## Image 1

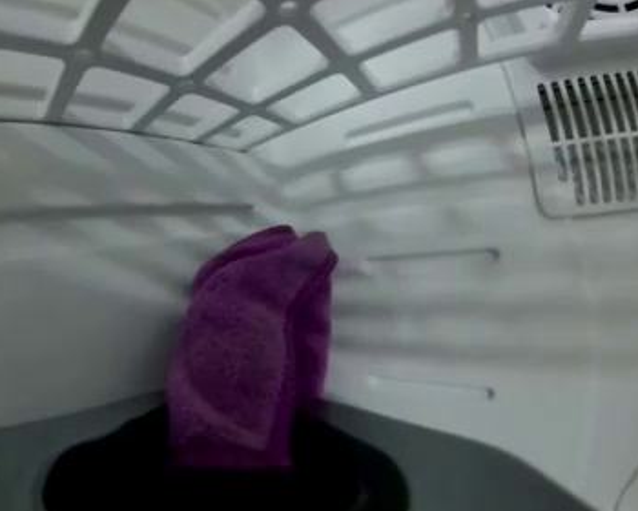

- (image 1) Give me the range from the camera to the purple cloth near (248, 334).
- 6.8 cm
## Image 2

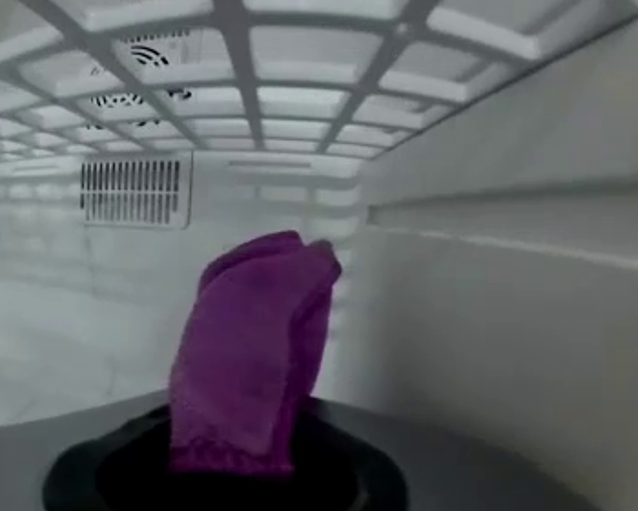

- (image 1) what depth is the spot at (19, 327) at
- 4.3 cm
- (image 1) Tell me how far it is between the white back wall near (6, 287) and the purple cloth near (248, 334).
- 6.8 cm
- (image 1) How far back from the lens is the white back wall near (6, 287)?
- 4.1 cm
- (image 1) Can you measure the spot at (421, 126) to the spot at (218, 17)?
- 13.0 cm
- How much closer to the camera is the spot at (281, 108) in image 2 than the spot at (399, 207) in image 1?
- 2.8 cm
